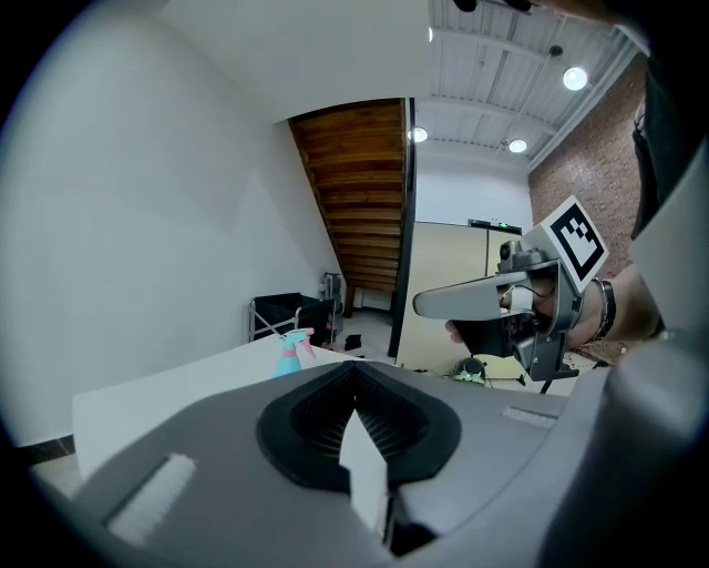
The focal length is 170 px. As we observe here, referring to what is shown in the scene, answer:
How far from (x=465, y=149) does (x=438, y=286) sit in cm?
556.5

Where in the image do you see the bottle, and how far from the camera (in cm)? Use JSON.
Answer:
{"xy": [291, 352], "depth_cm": 34.2}

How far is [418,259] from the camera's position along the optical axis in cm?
183.3

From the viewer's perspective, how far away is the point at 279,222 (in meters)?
1.61

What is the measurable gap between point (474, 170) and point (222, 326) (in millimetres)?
6782

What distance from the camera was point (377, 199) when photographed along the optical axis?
202.9 cm

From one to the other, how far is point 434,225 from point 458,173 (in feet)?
13.92

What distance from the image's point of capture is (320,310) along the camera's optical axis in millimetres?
1605

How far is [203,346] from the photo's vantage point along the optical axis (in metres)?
0.92

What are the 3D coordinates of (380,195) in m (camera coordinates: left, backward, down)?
(-0.349, -2.011, -1.061)

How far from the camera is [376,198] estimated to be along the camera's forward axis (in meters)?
2.03

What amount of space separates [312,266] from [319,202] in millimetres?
932

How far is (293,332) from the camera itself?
34.9 cm

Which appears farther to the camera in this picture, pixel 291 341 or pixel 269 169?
pixel 269 169

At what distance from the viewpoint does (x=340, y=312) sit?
295.8cm

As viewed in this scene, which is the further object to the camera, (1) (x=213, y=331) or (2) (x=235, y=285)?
(2) (x=235, y=285)

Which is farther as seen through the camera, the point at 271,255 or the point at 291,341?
the point at 271,255

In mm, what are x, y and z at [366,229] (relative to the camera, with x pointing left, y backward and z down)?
(-194, -2493, -750)
